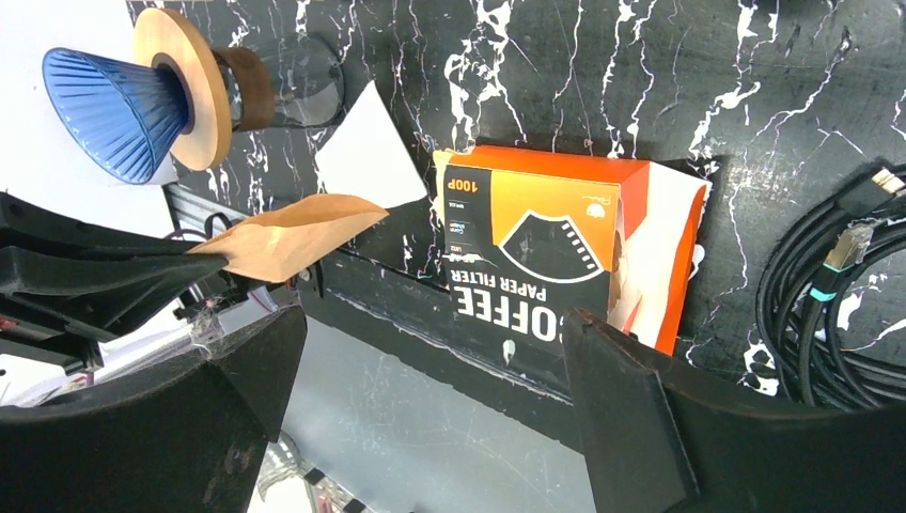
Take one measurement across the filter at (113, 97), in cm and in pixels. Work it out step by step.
Real span ≈ 7.3 cm
Edges: (100, 165), (121, 61)
Apparent span = √((121 - 100)² + (165 - 61)²) = 106 px
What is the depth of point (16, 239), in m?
0.22
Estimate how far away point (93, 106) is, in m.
0.30
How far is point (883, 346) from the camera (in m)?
0.26
